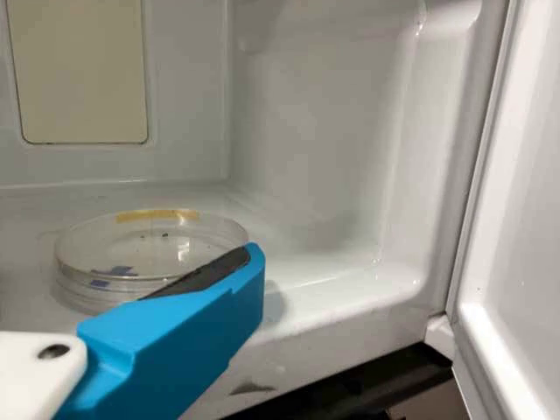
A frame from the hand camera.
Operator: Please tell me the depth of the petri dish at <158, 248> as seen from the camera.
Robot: 236 mm
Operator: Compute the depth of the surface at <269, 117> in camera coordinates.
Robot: 346 mm
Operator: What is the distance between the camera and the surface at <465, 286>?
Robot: 183 mm
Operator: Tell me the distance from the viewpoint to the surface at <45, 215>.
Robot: 308 mm
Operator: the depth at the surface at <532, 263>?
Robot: 156 mm
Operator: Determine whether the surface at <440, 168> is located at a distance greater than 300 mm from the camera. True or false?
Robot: False
